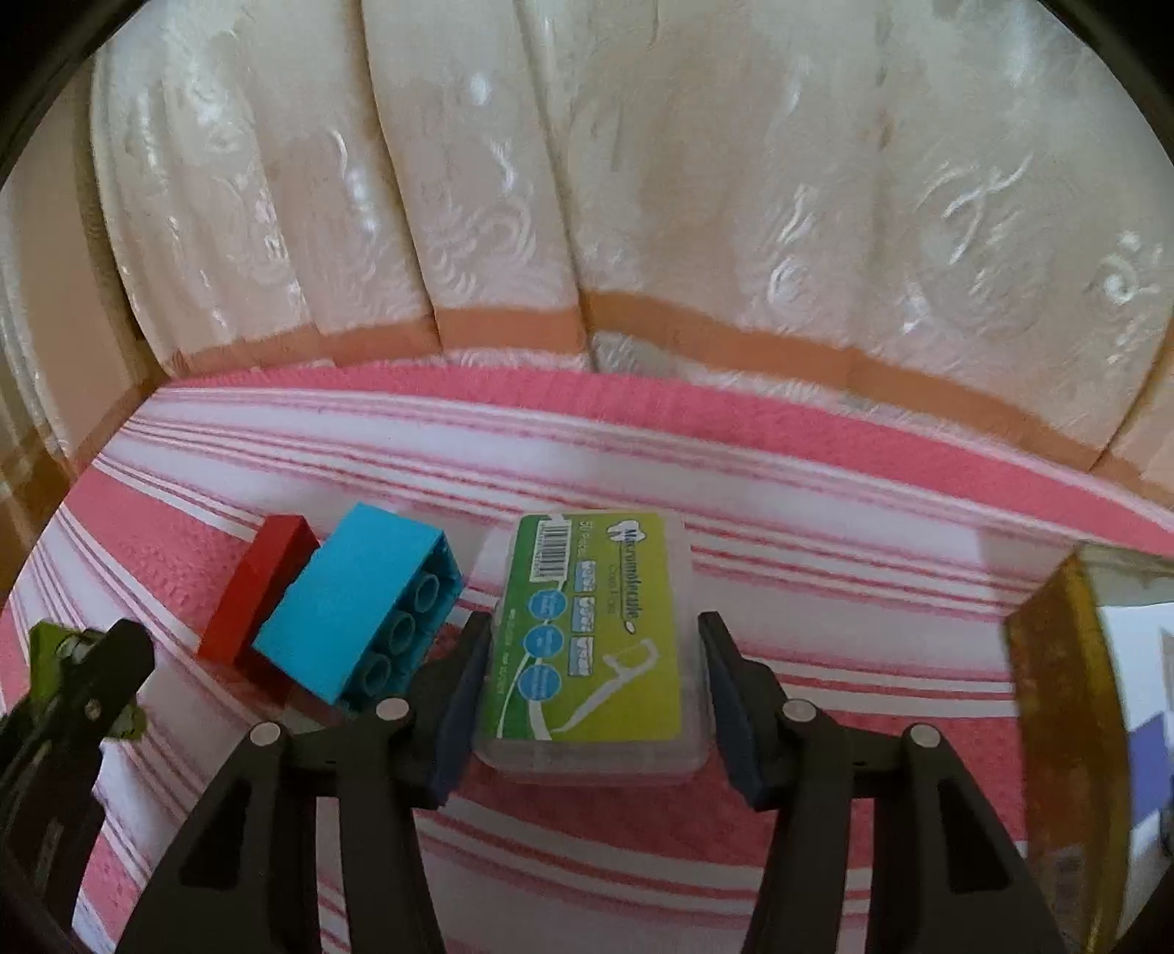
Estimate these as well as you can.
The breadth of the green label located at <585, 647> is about 4cm.
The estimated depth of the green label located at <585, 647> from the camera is 10cm.
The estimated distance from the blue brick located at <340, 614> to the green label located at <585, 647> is 7cm.
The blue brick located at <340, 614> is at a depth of 11cm.
